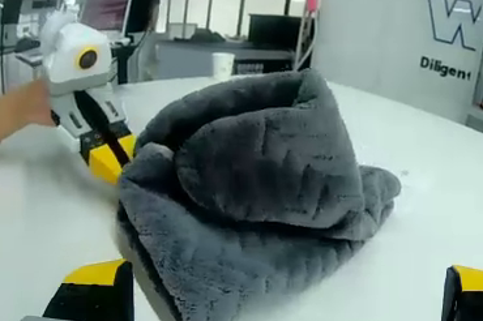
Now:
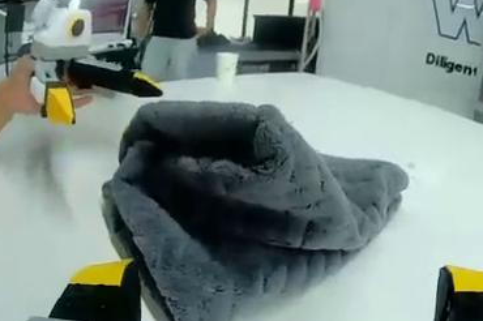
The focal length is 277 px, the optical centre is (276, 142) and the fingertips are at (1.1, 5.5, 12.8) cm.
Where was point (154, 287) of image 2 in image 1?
[162, 287]
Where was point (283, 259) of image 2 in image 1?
[286, 260]
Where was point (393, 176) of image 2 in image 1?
[386, 183]
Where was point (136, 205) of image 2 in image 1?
[143, 207]
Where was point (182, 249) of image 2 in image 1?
[190, 252]
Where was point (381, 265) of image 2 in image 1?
[378, 268]
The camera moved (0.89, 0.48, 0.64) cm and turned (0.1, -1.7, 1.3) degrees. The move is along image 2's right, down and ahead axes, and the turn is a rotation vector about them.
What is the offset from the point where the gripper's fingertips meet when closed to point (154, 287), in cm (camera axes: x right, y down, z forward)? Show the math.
Same point in image 1: (162, 287)
Lens distortion: too large to triangulate
Depth ~ 15.0 cm
Right of the camera ~ -8.0 cm
Down from the camera ~ 9.5 cm
Offset = (right, down, depth) - fingertips = (-8.0, 9.5, 15.0) - (1.1, 5.5, 12.8) = (-9.1, 4.0, 2.2) cm
Between the fingers? no
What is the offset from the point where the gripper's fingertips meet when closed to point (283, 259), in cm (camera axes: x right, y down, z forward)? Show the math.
Same point in image 1: (286, 260)
Lens distortion: small
With the camera's turn undone = (286, 260) rotated by (-0.1, 1.7, -1.3) degrees = (297, 260)
Shift in x = 297 - 283 = 14 px
Pixels from centre = 297 - 276 = 21 px
Depth = (focal length * move right - pixels from centre * move ahead) / shift = (277 * 0.89 - 21 * 0.64) / 14 = (246.53 - 13.44) / 14 = 233.09 / 14 = 16.6 cm
Right of the camera ~ 0.5 cm
Down from the camera ~ 7.5 cm
Offset = (right, down, depth) - fingertips = (0.5, 7.5, 16.6) - (1.1, 5.5, 12.8) = (-0.6, 2.0, 3.8) cm
Between the fingers? no
